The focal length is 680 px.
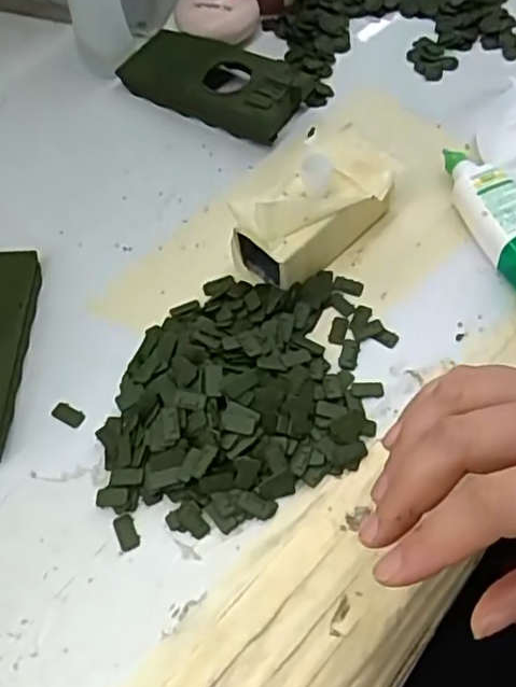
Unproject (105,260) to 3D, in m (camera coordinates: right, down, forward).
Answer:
(-0.075, -0.041, 0.344)

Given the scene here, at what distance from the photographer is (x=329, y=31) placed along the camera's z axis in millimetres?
413

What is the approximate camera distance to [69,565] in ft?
0.869

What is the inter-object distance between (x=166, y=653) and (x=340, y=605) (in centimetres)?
6.5

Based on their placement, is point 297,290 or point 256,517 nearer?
point 256,517

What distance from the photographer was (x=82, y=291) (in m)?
0.334

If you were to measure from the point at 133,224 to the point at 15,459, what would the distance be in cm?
13.0

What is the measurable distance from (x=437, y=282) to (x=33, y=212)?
207 millimetres

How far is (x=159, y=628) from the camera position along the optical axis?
0.820ft

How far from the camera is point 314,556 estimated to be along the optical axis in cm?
25.7

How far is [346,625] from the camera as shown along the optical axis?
0.792 ft

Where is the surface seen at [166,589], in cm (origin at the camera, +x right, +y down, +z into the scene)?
(-3.4, 9.3, 25.7)

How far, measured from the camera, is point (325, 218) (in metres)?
0.298

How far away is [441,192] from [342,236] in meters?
0.072

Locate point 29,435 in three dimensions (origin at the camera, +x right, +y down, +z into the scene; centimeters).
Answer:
(-9.6, 3.9, 29.5)

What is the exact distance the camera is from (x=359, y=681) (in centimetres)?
23.4

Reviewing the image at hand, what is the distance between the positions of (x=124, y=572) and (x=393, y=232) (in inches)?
7.91

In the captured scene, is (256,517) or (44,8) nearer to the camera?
(256,517)

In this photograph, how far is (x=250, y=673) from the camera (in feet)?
0.765

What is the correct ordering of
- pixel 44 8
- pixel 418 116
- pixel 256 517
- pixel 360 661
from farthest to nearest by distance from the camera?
pixel 44 8
pixel 418 116
pixel 256 517
pixel 360 661

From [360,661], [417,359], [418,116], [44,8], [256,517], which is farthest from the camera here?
[44,8]

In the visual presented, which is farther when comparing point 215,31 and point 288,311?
point 215,31
